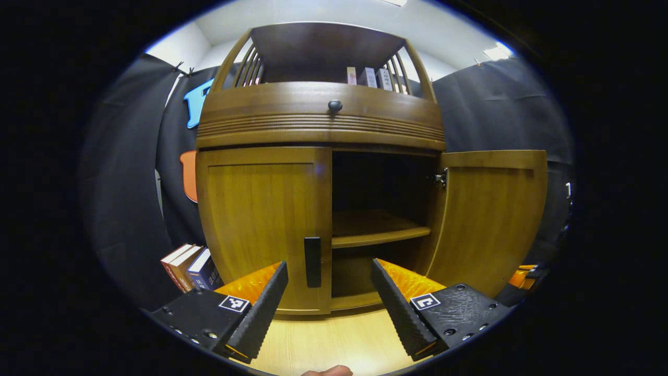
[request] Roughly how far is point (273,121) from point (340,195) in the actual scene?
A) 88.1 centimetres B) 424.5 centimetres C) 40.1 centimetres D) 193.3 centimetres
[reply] C
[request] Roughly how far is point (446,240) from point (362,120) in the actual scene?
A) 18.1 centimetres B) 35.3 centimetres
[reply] B
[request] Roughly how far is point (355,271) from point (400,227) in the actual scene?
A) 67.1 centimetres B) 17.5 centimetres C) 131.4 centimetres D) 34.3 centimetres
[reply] D
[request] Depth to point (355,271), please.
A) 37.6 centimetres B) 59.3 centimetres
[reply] B
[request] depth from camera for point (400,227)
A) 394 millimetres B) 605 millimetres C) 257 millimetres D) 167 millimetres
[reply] A
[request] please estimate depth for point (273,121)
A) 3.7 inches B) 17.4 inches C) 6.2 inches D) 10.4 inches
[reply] D
